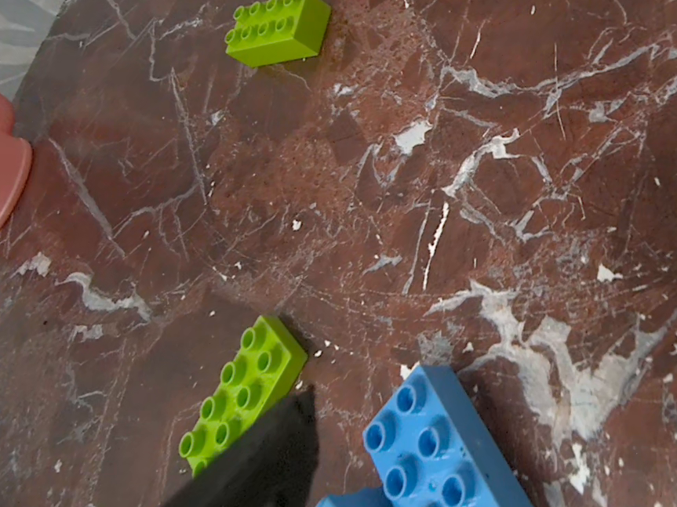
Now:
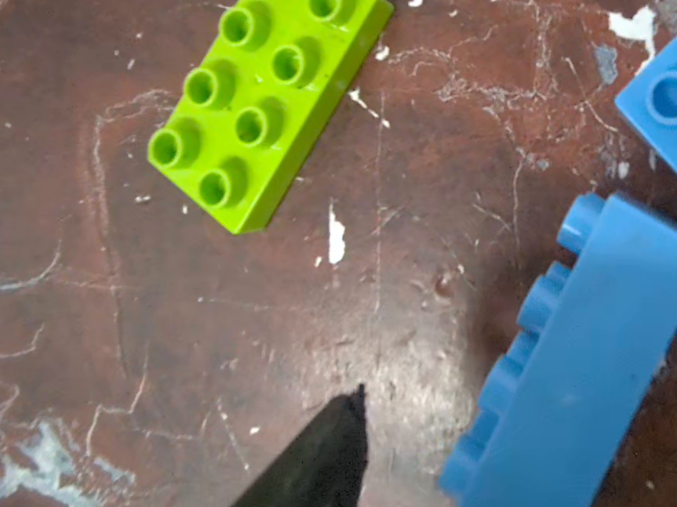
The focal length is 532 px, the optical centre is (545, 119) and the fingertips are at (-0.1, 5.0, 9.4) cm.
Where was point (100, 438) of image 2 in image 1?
out of view
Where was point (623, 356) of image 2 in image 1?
out of view
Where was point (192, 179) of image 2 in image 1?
[194, 463]
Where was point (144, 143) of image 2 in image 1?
[182, 439]
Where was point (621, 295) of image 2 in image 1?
out of view
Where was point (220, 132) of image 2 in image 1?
[211, 435]
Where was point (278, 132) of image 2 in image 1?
[231, 439]
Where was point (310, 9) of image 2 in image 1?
[257, 366]
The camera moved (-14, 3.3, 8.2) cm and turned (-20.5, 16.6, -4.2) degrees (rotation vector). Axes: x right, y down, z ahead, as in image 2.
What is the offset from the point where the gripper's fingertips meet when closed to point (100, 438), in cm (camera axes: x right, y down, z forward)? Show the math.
Match in image 1: out of view, so can't triangulate
Depth ≈ 14.0 cm
Right of the camera ≈ -11.8 cm
Down from the camera ≈ 7.9 cm
From the fingertips = (right, down, depth) − fingertips = (-11.8, 7.9, 14.0) − (-0.1, 5.0, 9.4) = (-11.7, 2.9, 4.6) cm
Would the fingertips close on that exact spot? no
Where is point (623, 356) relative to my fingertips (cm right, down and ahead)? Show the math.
Match in image 1: out of view, so can't triangulate
Depth ≈ 8.9 cm
Right of the camera ≈ 1.3 cm
Down from the camera ≈ 3.7 cm
From the fingertips = (right, down, depth) − fingertips = (1.3, 3.7, 8.9) − (-0.1, 5.0, 9.4) = (1.4, -1.3, -0.5) cm
Would the fingertips close on that exact spot? maybe
